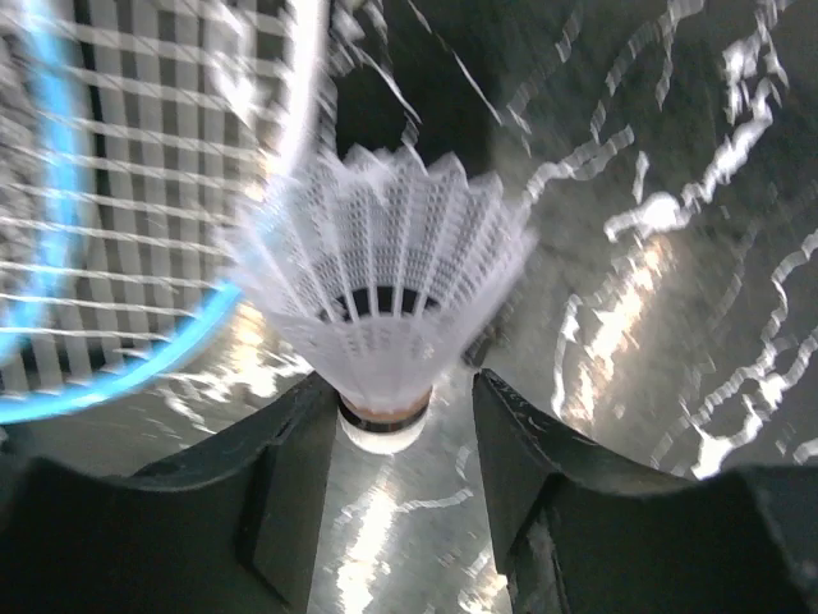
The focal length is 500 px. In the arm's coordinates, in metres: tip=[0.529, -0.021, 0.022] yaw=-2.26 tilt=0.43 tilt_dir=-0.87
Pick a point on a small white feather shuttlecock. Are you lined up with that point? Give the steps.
Small white feather shuttlecock: at (376, 259)
Where the gripper would land: (404, 376)
Offset right in the picture ≈ -0.008 m
Offset up in the picture ≈ 0.043 m
Picture right, in the arm's axes = (cos(yaw), sin(yaw)) = (cos(-2.26), sin(-2.26)) = (-0.636, -0.772)
Picture up, in the arm's axes = (-sin(yaw), cos(yaw)) = (0.772, -0.636)
Move = offset right × picture right + offset up × picture up = -0.008 × (-0.636, -0.772) + 0.043 × (0.772, -0.636) = (0.038, -0.021) m
Goal = tip + move = (0.529, -0.021) + (0.038, -0.021) = (0.567, -0.042) m
Length of the move = √(0.038² + (-0.021)²) = 0.043 m
Lined up (within 0.02 m)? 0.043 ≥ 0.02, so no
